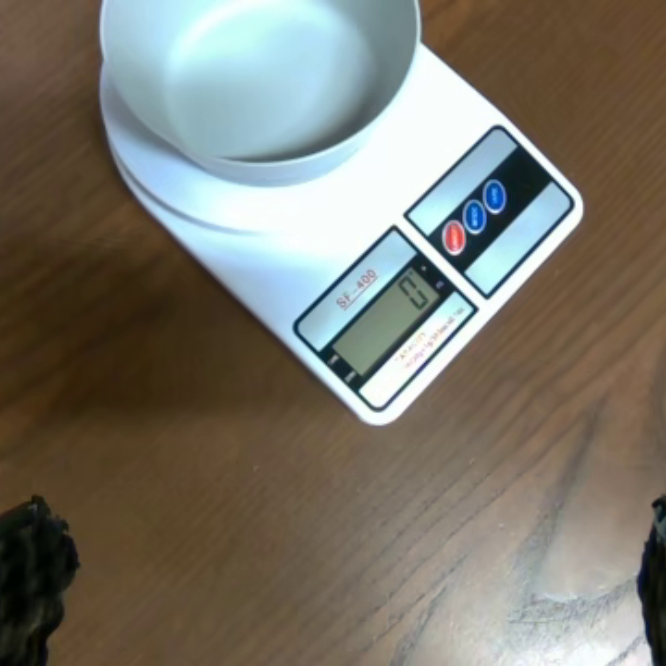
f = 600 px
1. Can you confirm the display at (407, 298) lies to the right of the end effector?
yes
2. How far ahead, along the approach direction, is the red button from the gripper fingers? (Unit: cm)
approx. 20.2 cm
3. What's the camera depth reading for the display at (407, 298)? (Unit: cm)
approx. 27.3 cm
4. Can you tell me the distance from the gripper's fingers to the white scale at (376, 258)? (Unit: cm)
approx. 19.0 cm
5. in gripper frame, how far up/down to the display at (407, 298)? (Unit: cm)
down by 3.4 cm
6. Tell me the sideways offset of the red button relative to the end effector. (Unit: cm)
right by 4.3 cm
